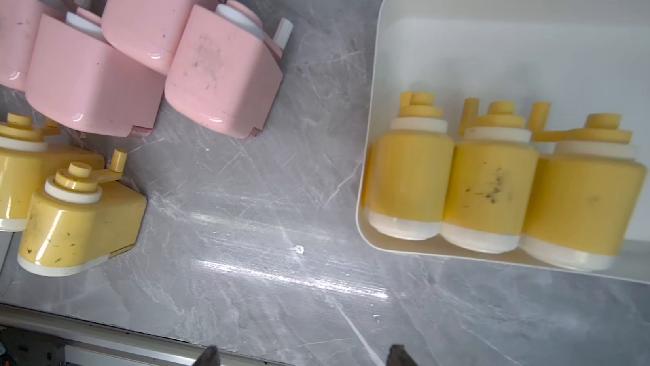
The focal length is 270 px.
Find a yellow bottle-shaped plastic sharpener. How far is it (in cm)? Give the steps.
Pixel: (87, 212)
Edges: (57, 171), (96, 264)
Apparent span = √((96 − 57)² + (264 − 171)²) = 101 px
Physical span ≈ 8.1 cm
Distance = focal length × physical span ÷ apparent span = 270 × 8.1 ÷ 101 = 21.7 cm
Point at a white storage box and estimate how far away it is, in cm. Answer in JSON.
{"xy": [582, 44], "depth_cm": 20.9}
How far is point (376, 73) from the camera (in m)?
0.229
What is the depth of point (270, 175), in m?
0.259
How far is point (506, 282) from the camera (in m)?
0.246
